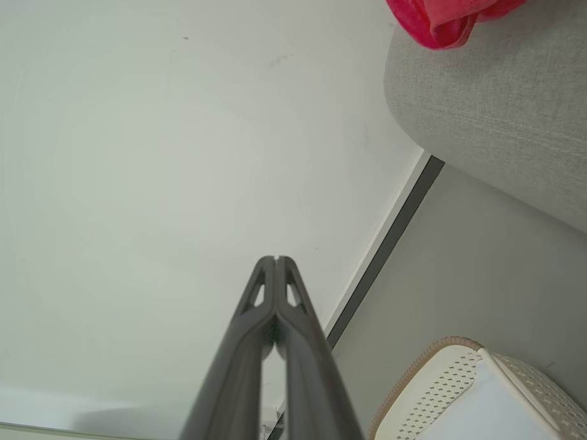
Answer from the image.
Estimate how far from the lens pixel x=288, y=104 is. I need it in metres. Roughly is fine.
0.63 m
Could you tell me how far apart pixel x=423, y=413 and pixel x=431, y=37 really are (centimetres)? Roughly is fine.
54 cm
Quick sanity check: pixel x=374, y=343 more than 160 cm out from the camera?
nope
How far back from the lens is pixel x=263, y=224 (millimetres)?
730 mm
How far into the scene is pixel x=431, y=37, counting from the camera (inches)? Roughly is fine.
9 in
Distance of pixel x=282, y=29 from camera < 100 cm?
yep
